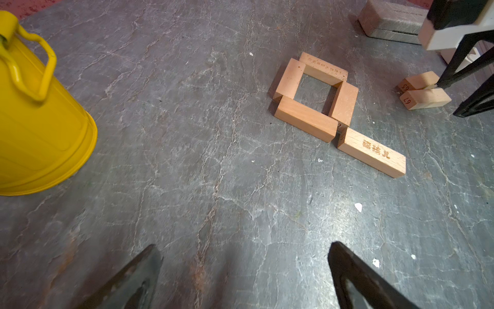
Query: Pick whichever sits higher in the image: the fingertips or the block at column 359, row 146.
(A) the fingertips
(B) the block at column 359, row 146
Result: B
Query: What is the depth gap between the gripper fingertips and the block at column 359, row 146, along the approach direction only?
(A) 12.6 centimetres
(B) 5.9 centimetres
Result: A
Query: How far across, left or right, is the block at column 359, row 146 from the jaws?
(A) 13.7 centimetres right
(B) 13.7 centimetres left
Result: A
